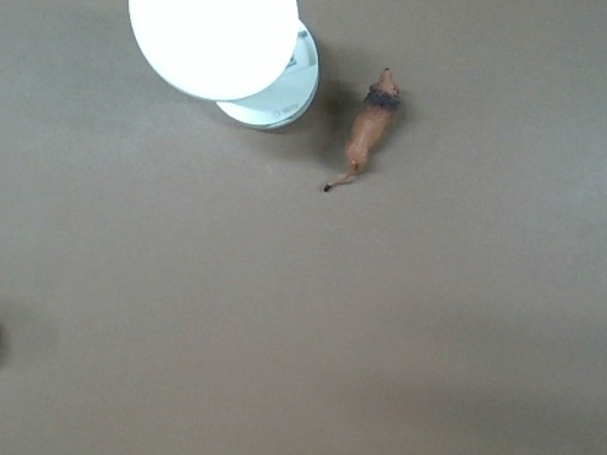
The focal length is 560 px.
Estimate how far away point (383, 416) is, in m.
0.671
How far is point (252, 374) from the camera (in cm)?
66.7
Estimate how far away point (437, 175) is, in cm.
61.4
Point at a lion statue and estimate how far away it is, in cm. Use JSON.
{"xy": [367, 127], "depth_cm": 55.3}
